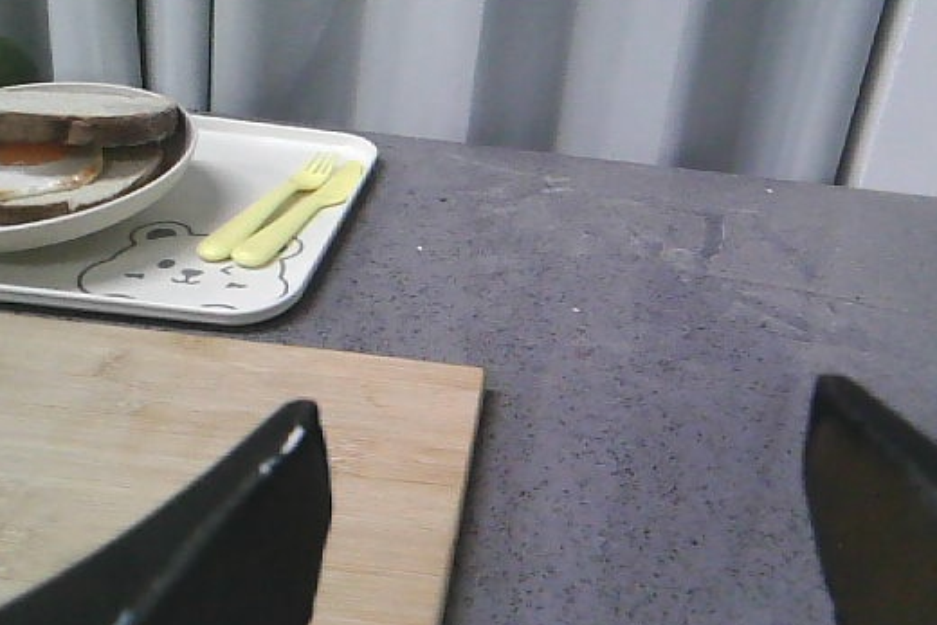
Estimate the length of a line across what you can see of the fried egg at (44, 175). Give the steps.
Real span ≈ 2.8 cm
Edges: (44, 144), (44, 193)
Span in the image = 193 - 144 = 49 px
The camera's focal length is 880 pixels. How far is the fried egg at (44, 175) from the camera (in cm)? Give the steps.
Depth = focal length * real span / span in the image = 880 * 2.8 / 49 = 50.3 cm
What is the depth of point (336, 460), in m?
0.381
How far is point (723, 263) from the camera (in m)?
0.618
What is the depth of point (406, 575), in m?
0.332
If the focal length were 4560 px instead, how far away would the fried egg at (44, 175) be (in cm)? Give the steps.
Depth = focal length * real span / span in the image = 4560 * 2.8 / 49 = 260.6 cm
